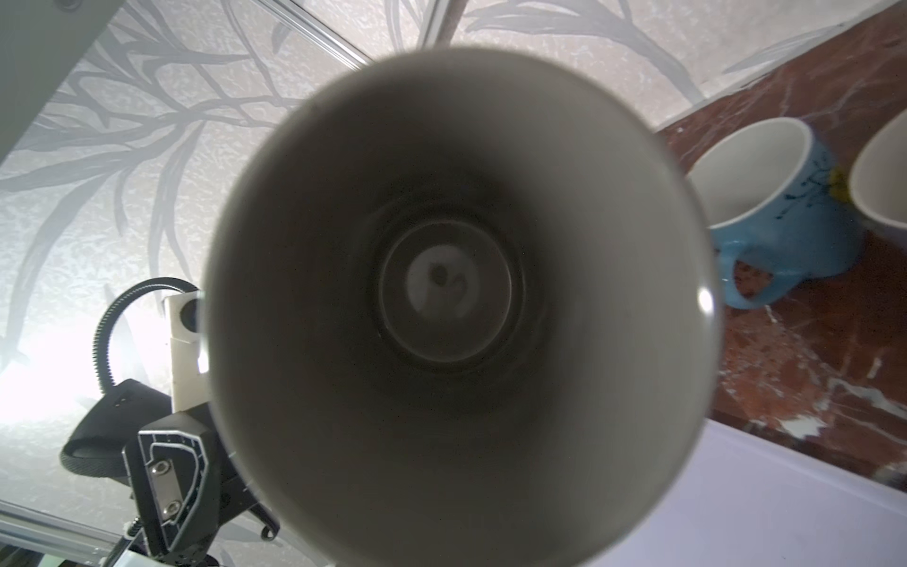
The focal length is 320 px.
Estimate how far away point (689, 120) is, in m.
0.451
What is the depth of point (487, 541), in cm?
5.7
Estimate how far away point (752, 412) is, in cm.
24.5
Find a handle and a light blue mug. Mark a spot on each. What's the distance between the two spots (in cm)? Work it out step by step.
Handle: pixel (785, 278), depth ≈ 24.0 cm
Light blue mug: pixel (748, 176), depth ≈ 25.1 cm
Offset across the image ≈ 7.8 cm
Depth offset = 25.1 - 24.0 = 1.1 cm
Distance = sqrt(offset across the image^2 + depth offset^2) = sqrt(7.8^2 + 1.1^2) = 7.9 cm
